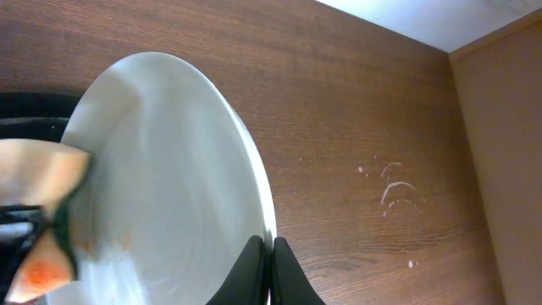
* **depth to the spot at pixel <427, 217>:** 48.6 centimetres
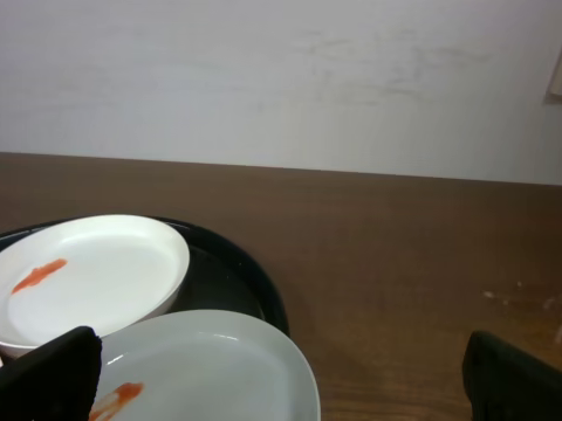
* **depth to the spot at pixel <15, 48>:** 56.3 centimetres
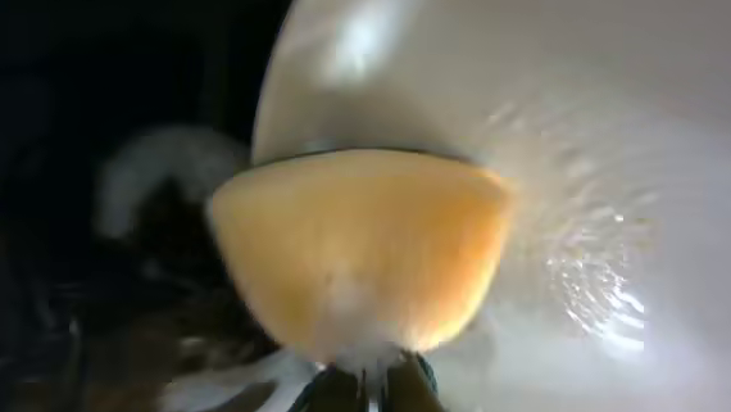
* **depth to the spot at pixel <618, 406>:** 11.6 centimetres
